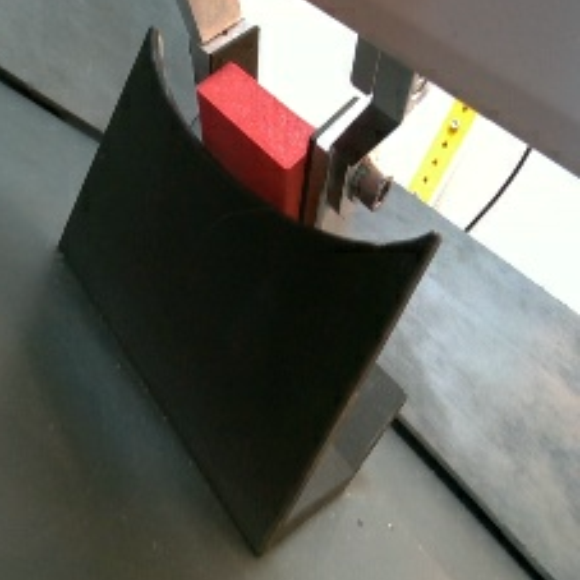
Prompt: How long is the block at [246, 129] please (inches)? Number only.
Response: 1.6

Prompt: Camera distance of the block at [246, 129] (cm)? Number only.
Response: 11.6

